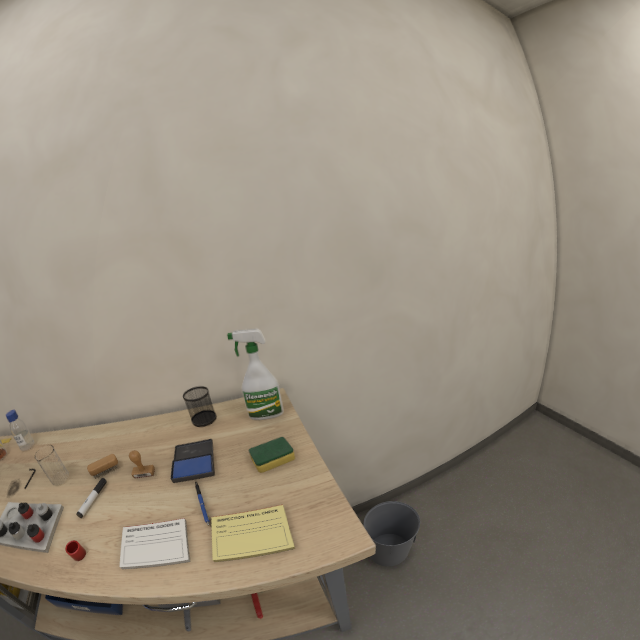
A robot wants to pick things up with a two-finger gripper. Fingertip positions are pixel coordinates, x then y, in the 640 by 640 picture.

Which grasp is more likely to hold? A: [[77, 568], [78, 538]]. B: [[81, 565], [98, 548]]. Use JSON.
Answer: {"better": "A", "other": "misses"}

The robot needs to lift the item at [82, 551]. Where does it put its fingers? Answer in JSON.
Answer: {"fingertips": [[69, 561], [85, 544]]}

